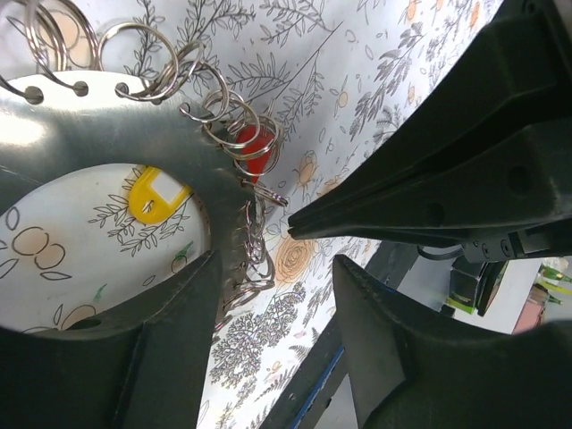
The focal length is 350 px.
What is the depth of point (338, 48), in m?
0.187
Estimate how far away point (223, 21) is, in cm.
13.0
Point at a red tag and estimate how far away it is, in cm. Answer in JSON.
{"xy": [256, 164], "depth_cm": 16.3}
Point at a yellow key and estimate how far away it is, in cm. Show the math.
Pixel: (154, 182)
Edges: (140, 221), (170, 176)
Size in the image = sqrt((170 - 140)^2 + (221 - 176)^2) = 54 px
Real size ≈ 2.0 cm
Depth = focal length * real size / size in the image = 350 * 2.0 / 54 = 13.0 cm
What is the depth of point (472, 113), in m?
0.094
